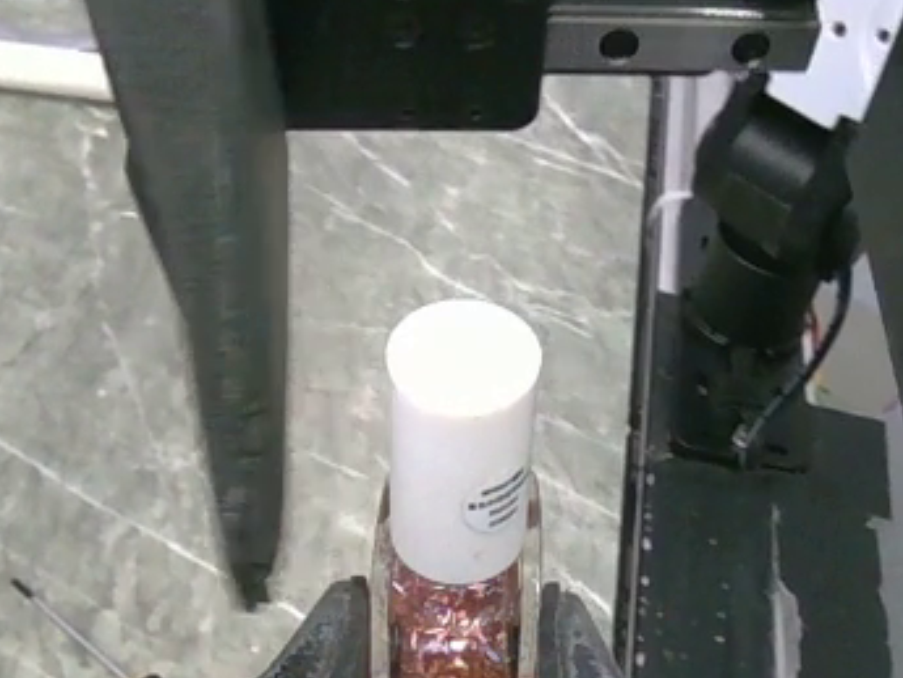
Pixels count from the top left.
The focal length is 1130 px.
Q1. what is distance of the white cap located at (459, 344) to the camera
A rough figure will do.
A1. roughly 11 cm

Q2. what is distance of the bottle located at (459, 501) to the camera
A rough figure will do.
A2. roughly 12 cm

